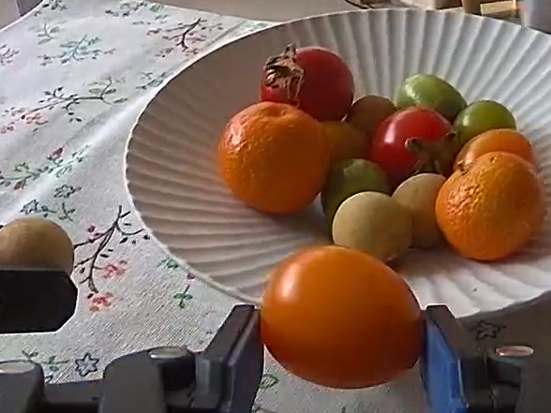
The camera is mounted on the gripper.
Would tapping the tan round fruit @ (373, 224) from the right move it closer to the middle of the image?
yes
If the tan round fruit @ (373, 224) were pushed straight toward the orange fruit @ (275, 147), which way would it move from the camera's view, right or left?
left
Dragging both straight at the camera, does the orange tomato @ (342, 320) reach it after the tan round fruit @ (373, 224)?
no
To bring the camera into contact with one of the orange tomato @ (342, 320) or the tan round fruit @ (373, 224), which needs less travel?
the orange tomato
